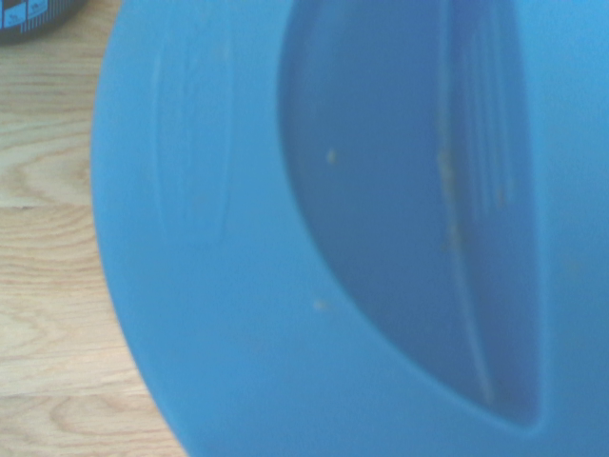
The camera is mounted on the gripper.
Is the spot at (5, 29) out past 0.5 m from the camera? nope
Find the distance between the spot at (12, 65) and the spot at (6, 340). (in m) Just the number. 0.151
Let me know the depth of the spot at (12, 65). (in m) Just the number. 0.325
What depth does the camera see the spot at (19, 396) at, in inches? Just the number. 11.3
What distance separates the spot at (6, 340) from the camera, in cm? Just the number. 29.3
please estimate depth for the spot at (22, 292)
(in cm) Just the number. 29.8
